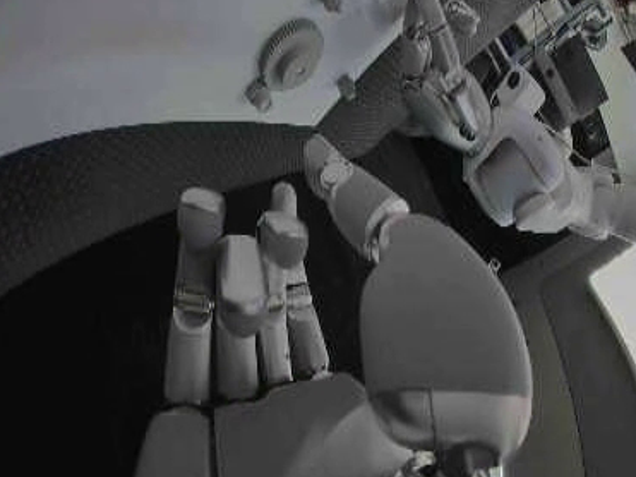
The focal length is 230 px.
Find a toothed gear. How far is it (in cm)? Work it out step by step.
Location: (294, 54)
Edges: (266, 82), (318, 29)
Size in the image = √((318 - 266)² + (82 - 29)²) = 74 px
Real size ≈ 5.4 cm
Distance = focal length · real size / size in the image = 230 · 5.4 / 74 = 16.8 cm
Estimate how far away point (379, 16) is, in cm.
19.4
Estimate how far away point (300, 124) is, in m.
0.31
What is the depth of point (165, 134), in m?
0.15
